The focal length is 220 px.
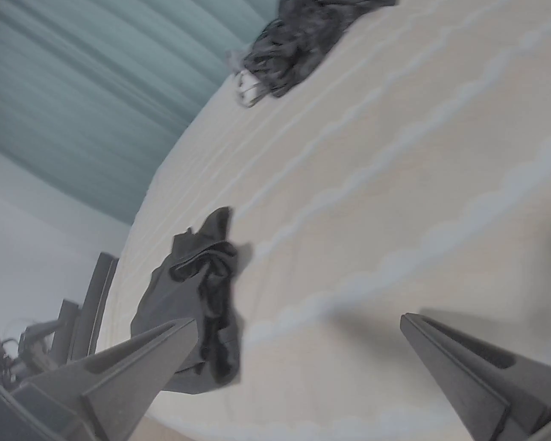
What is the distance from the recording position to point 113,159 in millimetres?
1782

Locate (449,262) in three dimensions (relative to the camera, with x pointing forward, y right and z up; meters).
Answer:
(0.092, 0.088, -0.022)

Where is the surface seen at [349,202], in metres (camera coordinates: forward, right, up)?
(0.158, 0.055, 0.013)

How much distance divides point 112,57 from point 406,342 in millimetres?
2035

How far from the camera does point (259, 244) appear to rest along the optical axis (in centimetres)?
22.1

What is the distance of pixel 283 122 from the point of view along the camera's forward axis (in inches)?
11.86

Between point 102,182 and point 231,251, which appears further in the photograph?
point 102,182

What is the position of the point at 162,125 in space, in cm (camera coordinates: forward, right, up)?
(162.9, -93.7, 76.8)

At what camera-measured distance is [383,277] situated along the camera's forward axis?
11.7 cm

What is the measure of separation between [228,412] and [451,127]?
281mm

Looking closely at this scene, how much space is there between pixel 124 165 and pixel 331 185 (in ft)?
7.55

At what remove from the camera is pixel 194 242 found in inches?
11.57

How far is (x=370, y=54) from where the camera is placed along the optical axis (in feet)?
0.71

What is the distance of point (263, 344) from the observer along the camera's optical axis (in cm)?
16.1

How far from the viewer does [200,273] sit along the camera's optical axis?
235 mm

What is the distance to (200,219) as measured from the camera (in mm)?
378

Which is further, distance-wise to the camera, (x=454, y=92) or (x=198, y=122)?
(x=198, y=122)

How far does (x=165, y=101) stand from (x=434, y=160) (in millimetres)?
1880

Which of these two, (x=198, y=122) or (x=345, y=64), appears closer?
(x=345, y=64)

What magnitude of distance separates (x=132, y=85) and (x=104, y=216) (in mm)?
1670

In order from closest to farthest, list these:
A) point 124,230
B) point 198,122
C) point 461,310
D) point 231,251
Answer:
point 461,310 < point 231,251 < point 198,122 < point 124,230

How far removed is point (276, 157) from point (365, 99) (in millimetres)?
127

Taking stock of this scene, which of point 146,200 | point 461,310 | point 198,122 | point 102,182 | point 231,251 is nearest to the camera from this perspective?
point 461,310
